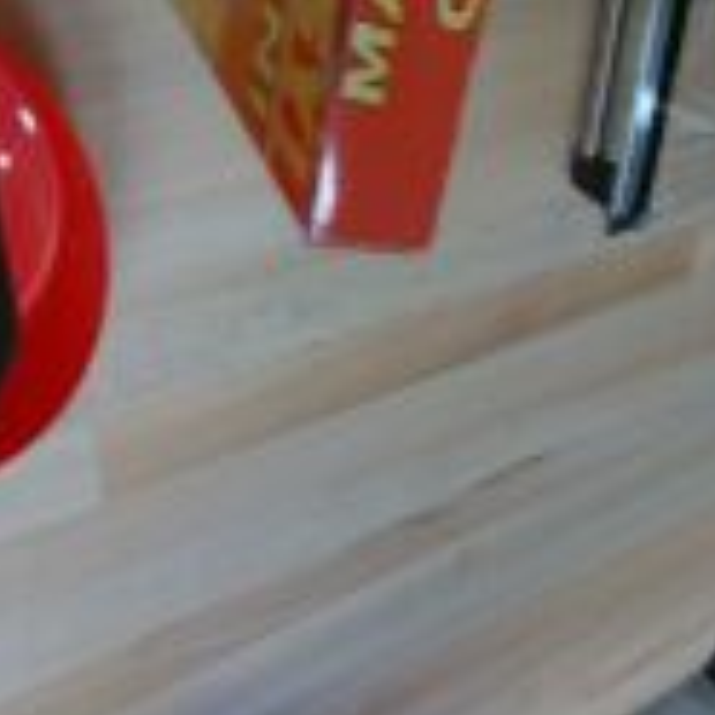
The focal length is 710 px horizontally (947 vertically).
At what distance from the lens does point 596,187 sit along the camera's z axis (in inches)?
15.41

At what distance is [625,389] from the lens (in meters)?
0.51

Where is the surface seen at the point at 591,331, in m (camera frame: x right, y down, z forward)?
(0.154, -0.013, 0.472)

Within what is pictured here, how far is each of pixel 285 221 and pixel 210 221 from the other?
0.04m

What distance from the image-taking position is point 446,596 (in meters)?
0.51

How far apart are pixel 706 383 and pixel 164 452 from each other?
422 millimetres

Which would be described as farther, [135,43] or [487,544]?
[487,544]

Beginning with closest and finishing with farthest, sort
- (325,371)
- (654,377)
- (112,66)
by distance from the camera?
1. (112,66)
2. (325,371)
3. (654,377)

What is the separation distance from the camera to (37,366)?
11.15 inches

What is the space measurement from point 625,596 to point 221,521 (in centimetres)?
40.4

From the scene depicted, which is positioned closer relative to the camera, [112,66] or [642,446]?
[112,66]

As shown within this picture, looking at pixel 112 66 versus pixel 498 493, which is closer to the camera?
pixel 112 66

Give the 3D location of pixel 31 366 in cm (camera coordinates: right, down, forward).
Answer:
(-12.9, 0.3, 28.5)

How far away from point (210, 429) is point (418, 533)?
6.63 inches

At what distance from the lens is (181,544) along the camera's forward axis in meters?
0.38

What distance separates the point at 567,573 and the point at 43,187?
1.478 ft

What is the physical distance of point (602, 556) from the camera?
0.59 m

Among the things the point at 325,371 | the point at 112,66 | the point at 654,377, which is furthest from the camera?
the point at 654,377

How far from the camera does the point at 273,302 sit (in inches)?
13.97

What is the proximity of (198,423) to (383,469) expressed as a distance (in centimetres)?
12.4

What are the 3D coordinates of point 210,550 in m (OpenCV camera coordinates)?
(-0.081, 0.080, 0.395)

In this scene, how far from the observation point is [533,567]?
550 millimetres

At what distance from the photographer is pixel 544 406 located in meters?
0.48
